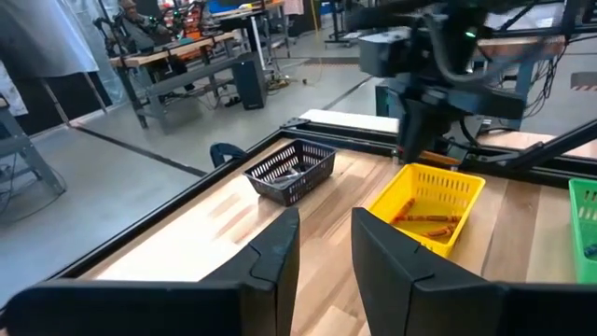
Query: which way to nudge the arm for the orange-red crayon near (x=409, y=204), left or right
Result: right
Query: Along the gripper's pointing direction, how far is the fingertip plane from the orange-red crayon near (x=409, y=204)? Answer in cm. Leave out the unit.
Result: 34
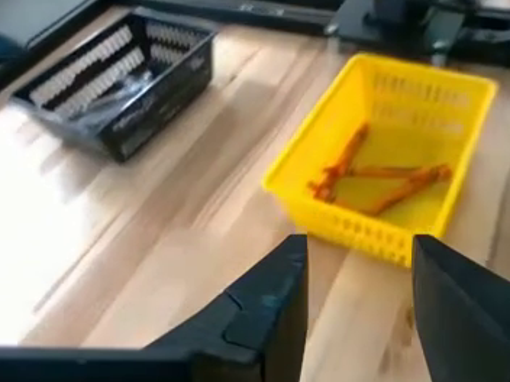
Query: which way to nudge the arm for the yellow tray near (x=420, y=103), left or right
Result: right
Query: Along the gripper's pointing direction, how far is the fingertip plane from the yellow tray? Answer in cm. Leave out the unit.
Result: 27
